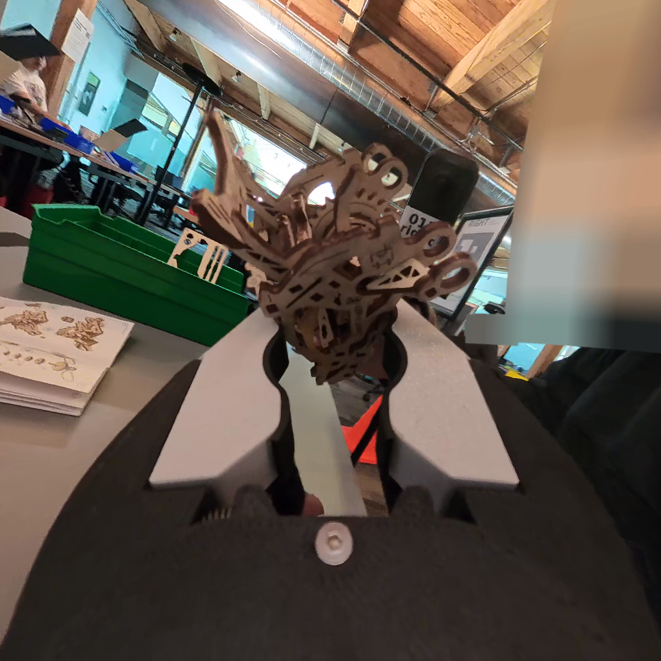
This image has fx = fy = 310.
Depth estimate for the point at (274, 88), please. (in centimetres) Digits only.
=> 375.9
Depth estimate for the wooden model at (326, 274), please. (in centimetres) Digits only.
=> 9.6
Depth estimate for the booklet at (34, 339), please. (in centimetres) Digits only.
=> 31.7
Depth estimate for the point at (107, 306), please. (in centimetres) Digits only.
=> 45.5
Depth estimate for the point at (388, 454), please. (in centimetres) Digits only.
=> 7.2
